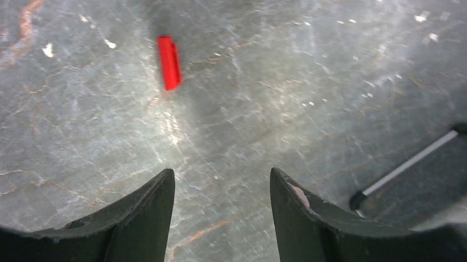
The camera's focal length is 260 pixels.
**Would the thin metal rod at [448, 137] be on the right or left hand side of a person looking over the camera's shoulder?**
Right

**Using screen coordinates where y increases downward, is the dy needed to move a cursor from the thin metal rod at [448, 137] to the red marker cap at [169, 54] positive or negative?**
Negative

**Scanning this image right to left, as in Arabic, would you reach the thin metal rod at [448, 137] before or after the centre?**
Before

**If the screen darkens row by row starting at the bottom, which of the thin metal rod at [448, 137] or the red marker cap at [169, 54] goes dark first?**
The thin metal rod

